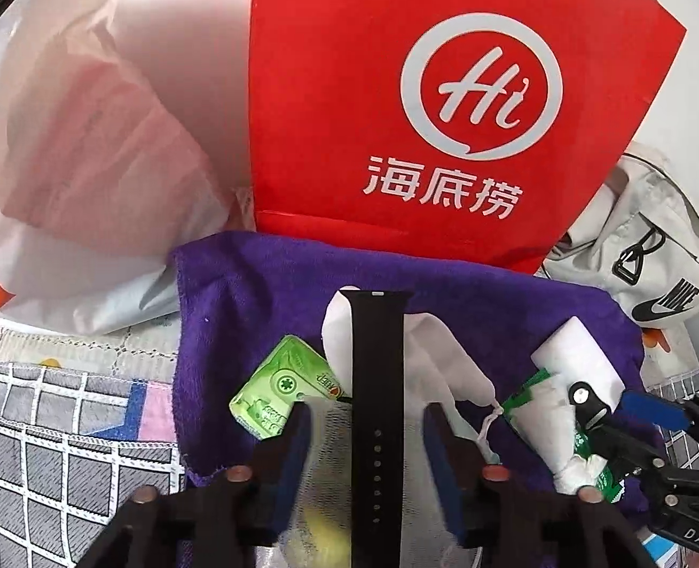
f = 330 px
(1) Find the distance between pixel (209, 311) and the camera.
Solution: about 16.9 cm
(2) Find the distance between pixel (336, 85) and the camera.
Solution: about 13.5 cm
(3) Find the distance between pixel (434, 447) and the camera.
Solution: about 9.0 cm
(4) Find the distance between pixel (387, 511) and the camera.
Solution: about 10.2 cm
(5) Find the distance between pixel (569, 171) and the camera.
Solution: about 16.2 cm
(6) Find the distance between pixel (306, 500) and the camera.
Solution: about 10.5 cm
